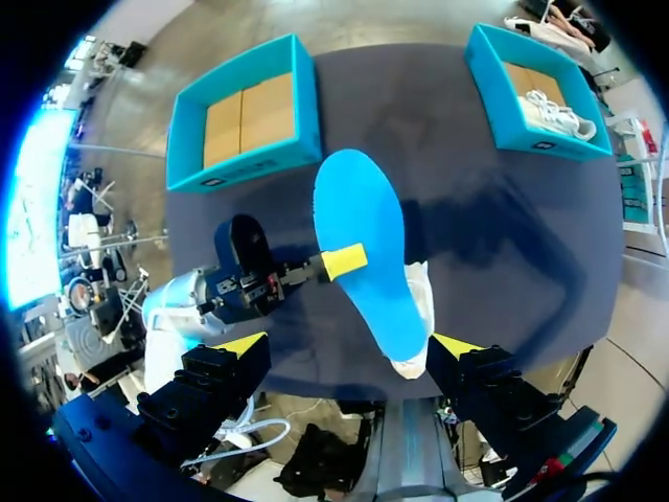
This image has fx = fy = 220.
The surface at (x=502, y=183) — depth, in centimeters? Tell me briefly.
Seen from the camera, the surface at (x=502, y=183) lies at a depth of 39.2 centimeters.
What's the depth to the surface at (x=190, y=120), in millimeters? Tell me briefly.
From the viewpoint of this photo, the surface at (x=190, y=120) is 406 millimeters away.
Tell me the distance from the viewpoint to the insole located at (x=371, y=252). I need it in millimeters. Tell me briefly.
The z-distance from the camera to the insole located at (x=371, y=252) is 214 millimeters.
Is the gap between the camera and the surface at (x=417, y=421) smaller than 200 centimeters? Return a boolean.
true
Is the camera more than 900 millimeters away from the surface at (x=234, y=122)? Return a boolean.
false
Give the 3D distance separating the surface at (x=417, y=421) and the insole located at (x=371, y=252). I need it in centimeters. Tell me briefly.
Between the surface at (x=417, y=421) and the insole located at (x=371, y=252), the distance is 84.7 centimeters.
